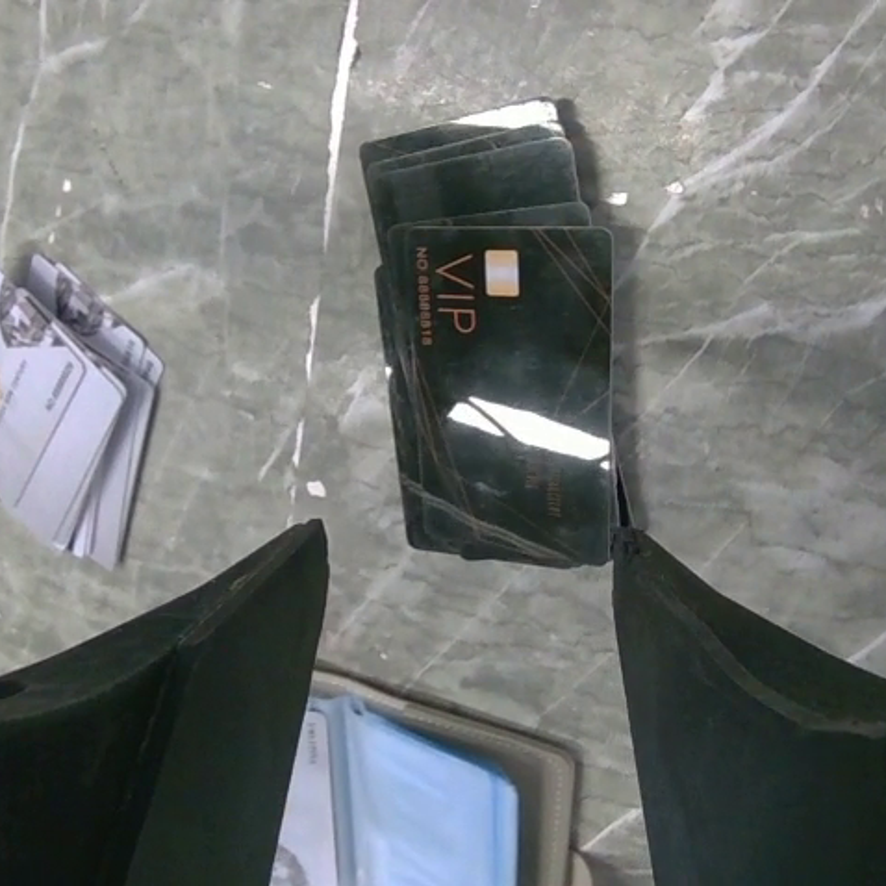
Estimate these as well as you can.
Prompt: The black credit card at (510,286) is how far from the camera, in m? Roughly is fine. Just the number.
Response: 0.20

